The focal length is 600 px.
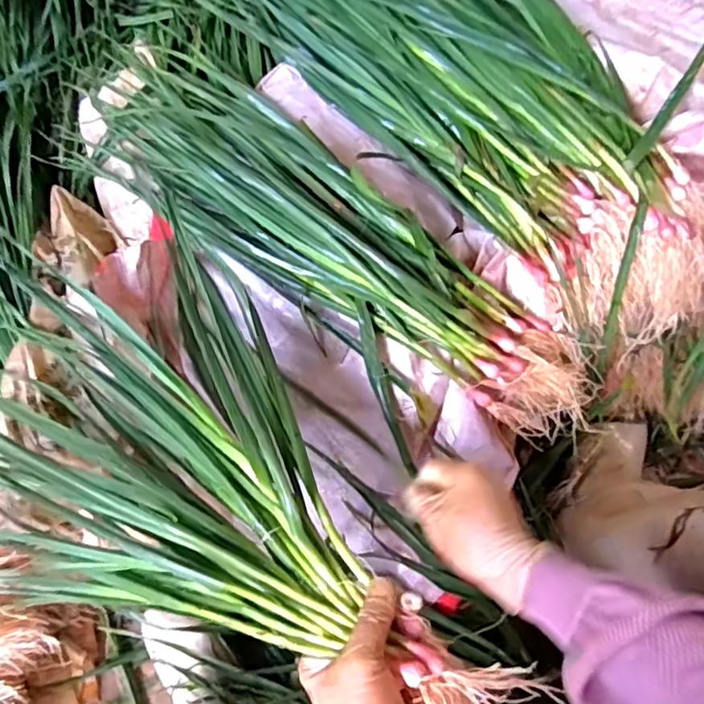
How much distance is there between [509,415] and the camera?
1.986ft

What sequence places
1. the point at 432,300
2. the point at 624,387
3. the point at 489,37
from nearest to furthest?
the point at 432,300
the point at 489,37
the point at 624,387

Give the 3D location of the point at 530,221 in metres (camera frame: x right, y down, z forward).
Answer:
(0.186, -0.136, 0.627)

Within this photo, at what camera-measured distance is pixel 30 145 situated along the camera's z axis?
771 millimetres

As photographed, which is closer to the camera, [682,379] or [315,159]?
[315,159]

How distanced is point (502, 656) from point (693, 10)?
0.81m

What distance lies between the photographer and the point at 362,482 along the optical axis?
0.61m

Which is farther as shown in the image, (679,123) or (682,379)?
(682,379)

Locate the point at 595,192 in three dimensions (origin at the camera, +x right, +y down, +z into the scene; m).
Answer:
(0.246, -0.161, 0.607)

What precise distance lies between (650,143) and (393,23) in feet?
0.99

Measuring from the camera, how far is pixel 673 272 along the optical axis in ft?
1.82

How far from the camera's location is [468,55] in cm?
63.9

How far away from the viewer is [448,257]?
0.62 m

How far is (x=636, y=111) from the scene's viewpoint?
66.2cm

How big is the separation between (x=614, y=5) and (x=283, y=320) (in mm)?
657

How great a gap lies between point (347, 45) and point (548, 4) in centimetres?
23.0

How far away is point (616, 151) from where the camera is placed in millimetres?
582

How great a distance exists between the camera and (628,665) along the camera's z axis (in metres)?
0.35

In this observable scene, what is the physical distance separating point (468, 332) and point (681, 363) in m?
0.31

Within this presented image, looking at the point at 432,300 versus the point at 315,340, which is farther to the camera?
the point at 315,340

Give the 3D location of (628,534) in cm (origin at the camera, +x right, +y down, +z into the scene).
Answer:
(26.7, 17.5, 57.9)

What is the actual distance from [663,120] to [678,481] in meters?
0.45

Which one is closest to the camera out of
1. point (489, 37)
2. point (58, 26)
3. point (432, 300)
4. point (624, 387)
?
point (432, 300)
